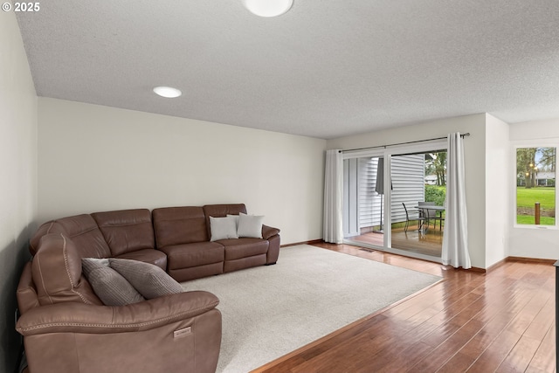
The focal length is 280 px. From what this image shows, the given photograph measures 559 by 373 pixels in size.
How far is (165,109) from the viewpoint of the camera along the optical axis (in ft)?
14.0

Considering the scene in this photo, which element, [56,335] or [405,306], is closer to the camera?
[56,335]

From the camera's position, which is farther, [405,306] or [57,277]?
[405,306]

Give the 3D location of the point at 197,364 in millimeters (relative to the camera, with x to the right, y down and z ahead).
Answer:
(-518, 1129, 1764)

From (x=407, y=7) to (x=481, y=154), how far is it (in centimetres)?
351

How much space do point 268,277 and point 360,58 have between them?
3.06 meters

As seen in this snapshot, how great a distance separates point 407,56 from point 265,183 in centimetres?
380

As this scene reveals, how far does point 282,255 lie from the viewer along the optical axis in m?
5.34

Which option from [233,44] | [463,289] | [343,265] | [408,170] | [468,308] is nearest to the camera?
[233,44]

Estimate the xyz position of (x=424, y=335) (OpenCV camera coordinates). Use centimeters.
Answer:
(129, 133, 249)

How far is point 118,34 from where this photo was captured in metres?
2.14

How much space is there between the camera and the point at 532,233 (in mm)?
5008

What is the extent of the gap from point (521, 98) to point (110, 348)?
503 centimetres

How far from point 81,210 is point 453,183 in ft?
18.6

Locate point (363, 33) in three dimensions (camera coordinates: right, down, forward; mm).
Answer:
(633, -1148, 2090)

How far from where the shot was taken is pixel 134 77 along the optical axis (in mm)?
3004

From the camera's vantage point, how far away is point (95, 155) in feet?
13.1

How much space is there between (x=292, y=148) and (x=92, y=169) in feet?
12.4

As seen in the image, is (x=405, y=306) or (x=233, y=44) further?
(x=405, y=306)

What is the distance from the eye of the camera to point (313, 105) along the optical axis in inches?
156

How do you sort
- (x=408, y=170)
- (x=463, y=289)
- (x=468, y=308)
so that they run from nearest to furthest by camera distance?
(x=468, y=308) < (x=463, y=289) < (x=408, y=170)

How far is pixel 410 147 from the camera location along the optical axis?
521 cm

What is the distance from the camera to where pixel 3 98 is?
1.67 meters
